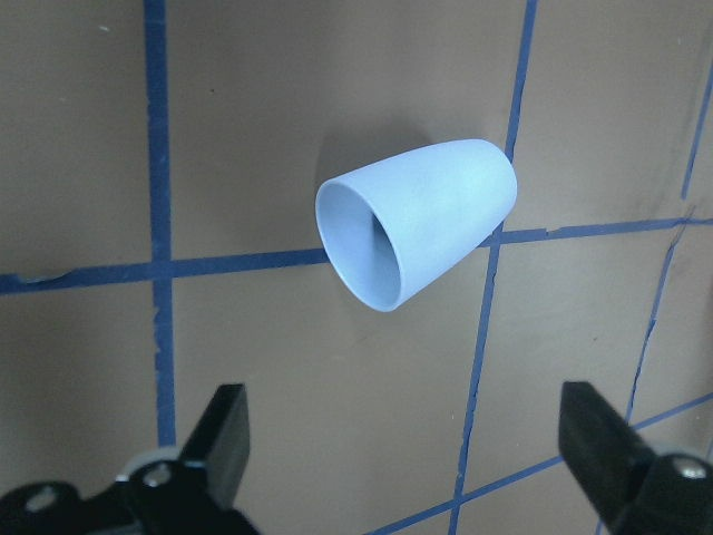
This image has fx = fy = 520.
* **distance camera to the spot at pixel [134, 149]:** 252 millimeters
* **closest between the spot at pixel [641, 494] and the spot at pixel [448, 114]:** the spot at pixel [641, 494]
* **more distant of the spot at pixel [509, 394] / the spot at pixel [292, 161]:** the spot at pixel [509, 394]
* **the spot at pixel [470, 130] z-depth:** 353 millimeters
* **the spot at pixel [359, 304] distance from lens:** 346 millimeters
